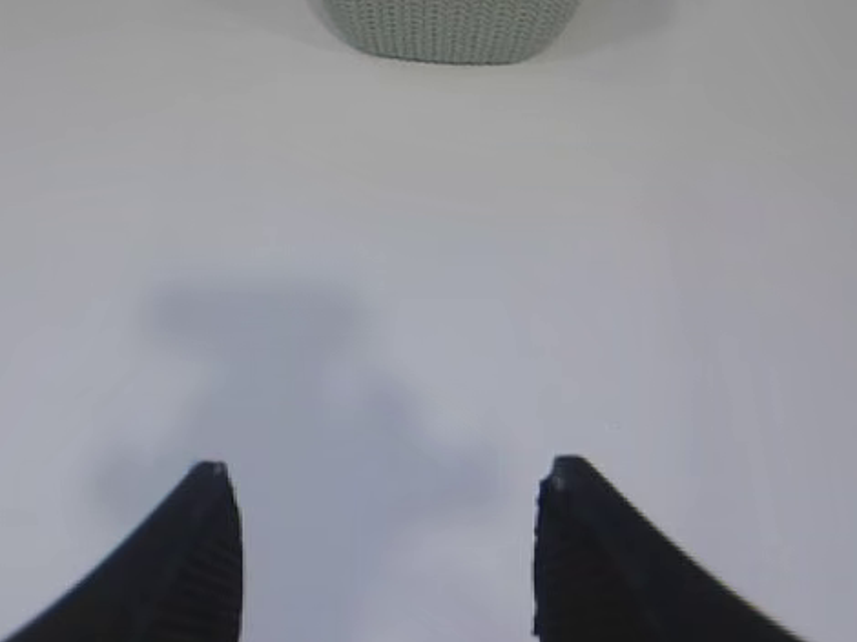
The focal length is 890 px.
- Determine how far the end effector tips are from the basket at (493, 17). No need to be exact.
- Approx. 35 centimeters
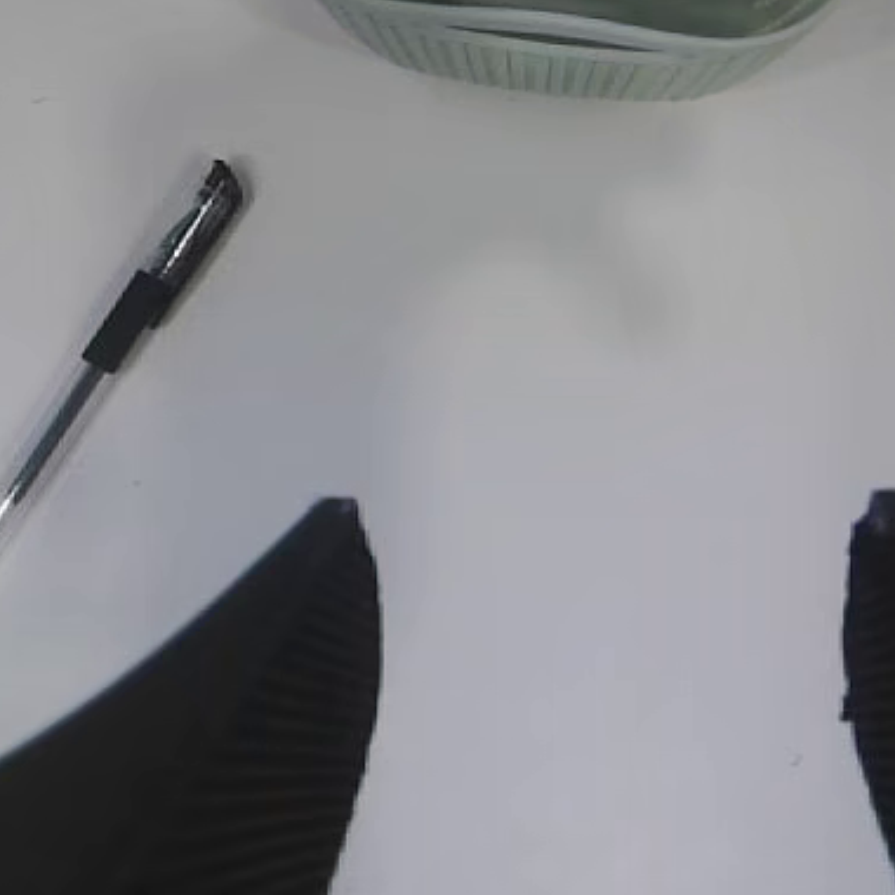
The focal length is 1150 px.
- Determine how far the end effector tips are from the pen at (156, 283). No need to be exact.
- Approx. 25 centimeters
